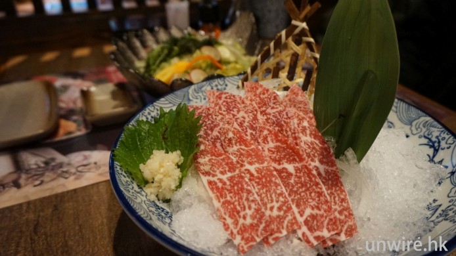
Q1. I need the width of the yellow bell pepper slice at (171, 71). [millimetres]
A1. 14mm

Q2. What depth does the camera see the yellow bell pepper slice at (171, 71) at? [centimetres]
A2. 55.5cm

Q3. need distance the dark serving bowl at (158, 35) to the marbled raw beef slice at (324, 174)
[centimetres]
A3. 47.0cm

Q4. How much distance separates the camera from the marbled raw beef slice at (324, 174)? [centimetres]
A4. 30.9cm

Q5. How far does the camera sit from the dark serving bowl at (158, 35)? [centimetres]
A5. 69.5cm

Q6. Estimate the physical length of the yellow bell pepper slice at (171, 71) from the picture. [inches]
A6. 1.9in

